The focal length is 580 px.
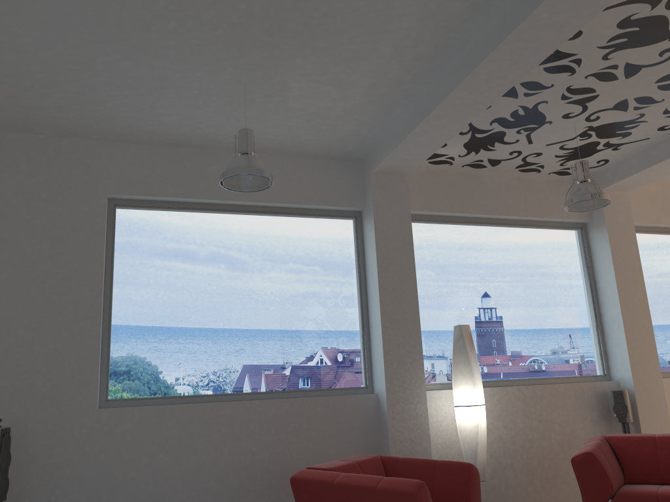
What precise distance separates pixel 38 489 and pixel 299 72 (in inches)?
144

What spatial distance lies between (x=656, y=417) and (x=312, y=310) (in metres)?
3.79

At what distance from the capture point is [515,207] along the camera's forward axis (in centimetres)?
638

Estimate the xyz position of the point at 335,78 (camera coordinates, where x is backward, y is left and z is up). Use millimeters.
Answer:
(-4320, -2, 1288)

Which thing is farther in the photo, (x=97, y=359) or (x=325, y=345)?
(x=325, y=345)

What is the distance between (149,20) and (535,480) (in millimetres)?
5220

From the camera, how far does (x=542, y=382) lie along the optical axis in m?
6.06

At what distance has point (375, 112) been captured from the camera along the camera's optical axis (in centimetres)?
488

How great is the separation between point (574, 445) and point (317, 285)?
3095 mm

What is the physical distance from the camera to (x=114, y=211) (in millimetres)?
5132

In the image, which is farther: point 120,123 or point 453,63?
point 120,123

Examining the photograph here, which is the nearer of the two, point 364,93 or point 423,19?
point 423,19

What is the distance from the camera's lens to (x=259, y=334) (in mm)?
5280

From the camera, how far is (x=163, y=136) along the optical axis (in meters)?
5.12

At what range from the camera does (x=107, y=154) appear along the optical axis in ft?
16.8

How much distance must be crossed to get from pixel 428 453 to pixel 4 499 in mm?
3321

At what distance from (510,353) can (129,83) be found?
4.44 meters

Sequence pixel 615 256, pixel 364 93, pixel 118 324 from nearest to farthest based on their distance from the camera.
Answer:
pixel 364 93 < pixel 118 324 < pixel 615 256

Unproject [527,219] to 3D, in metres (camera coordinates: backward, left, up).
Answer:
(-6.48, -2.14, 0.35)

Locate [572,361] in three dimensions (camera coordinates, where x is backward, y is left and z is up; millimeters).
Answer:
(-6280, -2574, -1193)

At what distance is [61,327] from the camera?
184 inches

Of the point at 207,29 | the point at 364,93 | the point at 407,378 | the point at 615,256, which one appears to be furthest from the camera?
the point at 615,256

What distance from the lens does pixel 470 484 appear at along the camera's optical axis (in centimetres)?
413
